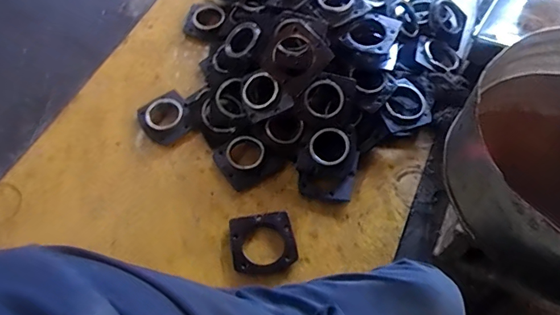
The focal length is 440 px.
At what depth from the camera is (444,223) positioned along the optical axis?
1086 millimetres

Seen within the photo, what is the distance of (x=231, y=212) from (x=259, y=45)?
484mm

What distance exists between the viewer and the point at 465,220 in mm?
892

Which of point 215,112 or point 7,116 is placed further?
point 7,116

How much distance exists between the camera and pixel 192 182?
1.186m

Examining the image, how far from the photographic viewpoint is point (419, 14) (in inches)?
53.85

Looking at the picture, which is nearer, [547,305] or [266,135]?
[547,305]

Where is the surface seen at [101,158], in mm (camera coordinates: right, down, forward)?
(-504, 4, 1240)

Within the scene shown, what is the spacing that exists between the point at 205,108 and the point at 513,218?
84.1 centimetres

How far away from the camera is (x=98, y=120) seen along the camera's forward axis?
51.12 inches

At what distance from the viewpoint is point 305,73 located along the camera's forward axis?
116.3 cm

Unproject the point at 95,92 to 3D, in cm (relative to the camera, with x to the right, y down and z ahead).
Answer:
(-56.3, -19.9, 134.8)

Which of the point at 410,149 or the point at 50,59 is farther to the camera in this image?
the point at 50,59

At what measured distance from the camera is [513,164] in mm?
1189

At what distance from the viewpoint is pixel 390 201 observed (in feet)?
3.713

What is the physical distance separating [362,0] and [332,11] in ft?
0.308

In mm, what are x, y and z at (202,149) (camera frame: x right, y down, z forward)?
(-216, -23, 1234)

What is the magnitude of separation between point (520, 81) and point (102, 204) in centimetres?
112.8

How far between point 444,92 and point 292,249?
615 millimetres

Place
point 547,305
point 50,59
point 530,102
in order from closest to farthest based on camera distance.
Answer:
point 547,305, point 530,102, point 50,59

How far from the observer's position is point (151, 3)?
5.170ft

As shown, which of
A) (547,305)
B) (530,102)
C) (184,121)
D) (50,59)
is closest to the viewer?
(547,305)

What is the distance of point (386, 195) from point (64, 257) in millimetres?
1000
